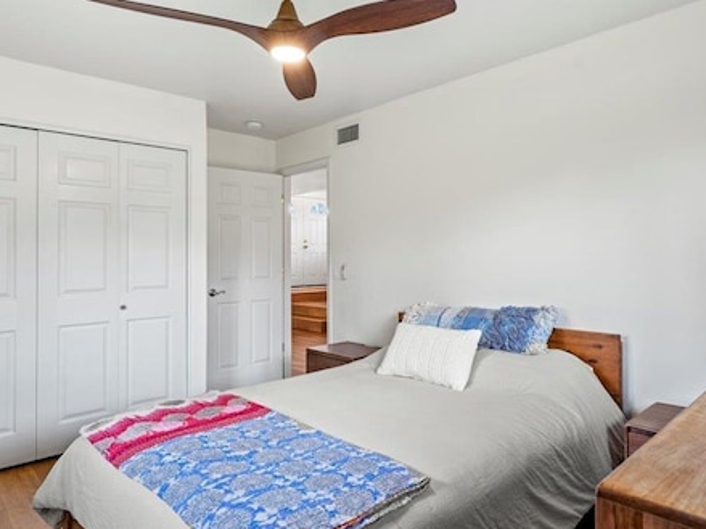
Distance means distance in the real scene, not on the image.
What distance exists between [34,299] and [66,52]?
4.96 ft

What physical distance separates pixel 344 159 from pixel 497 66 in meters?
1.58

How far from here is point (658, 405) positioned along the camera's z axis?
2176mm

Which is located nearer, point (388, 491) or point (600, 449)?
point (388, 491)

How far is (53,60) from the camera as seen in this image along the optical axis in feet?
10.0

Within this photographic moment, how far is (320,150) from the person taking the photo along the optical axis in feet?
14.3

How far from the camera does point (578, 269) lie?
2.59 meters

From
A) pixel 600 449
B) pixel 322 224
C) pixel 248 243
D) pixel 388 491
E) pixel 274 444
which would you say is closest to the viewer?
pixel 388 491

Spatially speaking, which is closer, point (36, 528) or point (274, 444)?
point (274, 444)

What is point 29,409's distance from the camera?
3.21 meters

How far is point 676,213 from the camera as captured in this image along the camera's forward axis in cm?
221

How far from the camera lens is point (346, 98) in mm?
3621

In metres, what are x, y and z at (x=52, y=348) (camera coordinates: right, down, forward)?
(-1.89, 0.52, 3.28)

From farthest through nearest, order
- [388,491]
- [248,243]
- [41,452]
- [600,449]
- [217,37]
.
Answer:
1. [248,243]
2. [41,452]
3. [217,37]
4. [600,449]
5. [388,491]

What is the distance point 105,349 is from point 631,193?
11.3ft

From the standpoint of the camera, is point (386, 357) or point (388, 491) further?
point (386, 357)

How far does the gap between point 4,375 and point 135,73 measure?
2.02 meters

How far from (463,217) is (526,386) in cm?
131

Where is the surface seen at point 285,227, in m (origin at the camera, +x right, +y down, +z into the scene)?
(-0.65, -0.37, 4.89)

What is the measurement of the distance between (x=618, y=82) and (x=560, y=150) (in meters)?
0.45

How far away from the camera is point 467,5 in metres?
2.22

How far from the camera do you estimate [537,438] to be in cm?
184

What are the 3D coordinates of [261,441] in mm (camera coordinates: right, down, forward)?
(-308, 610, 1730)
